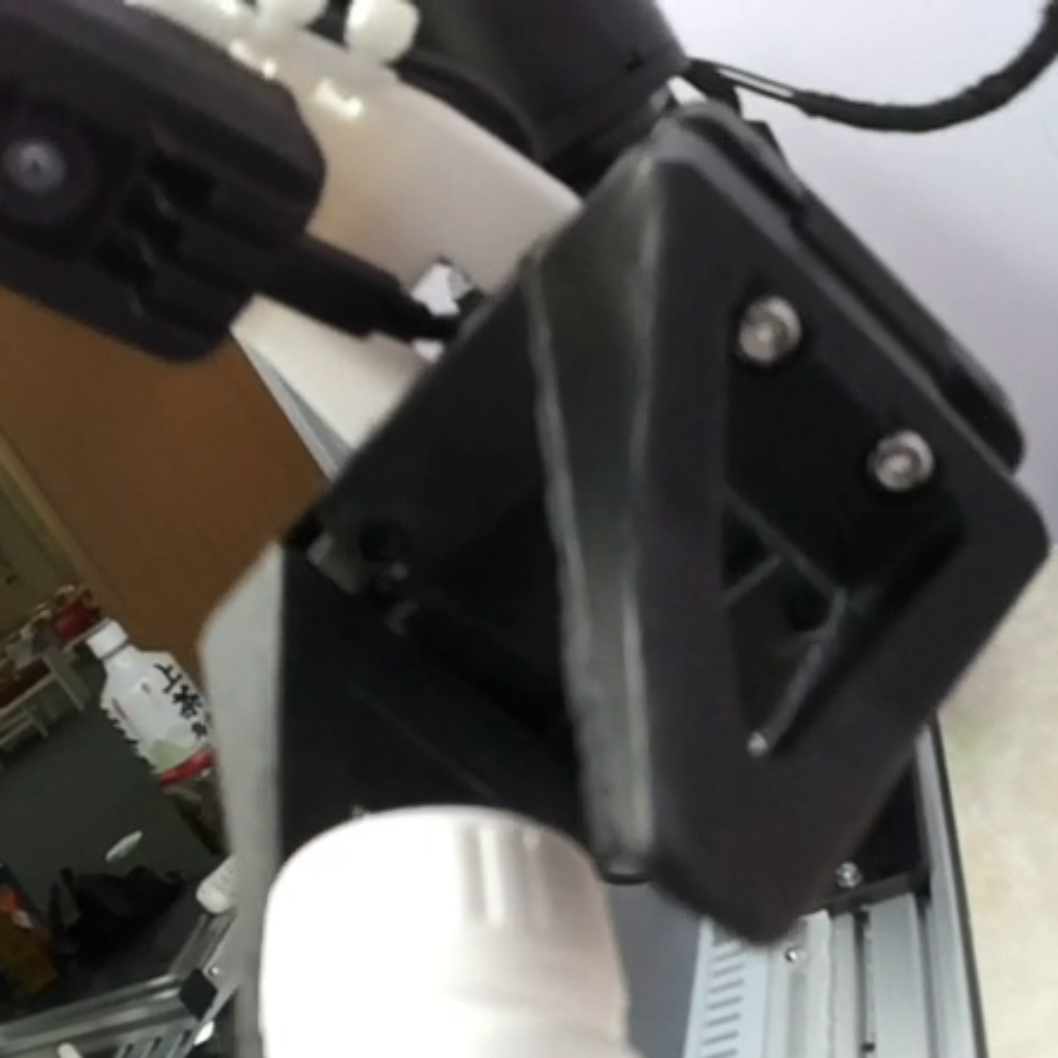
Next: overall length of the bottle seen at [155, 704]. 13.1cm.
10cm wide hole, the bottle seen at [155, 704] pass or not Yes.
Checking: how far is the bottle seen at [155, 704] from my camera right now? 95.5cm.
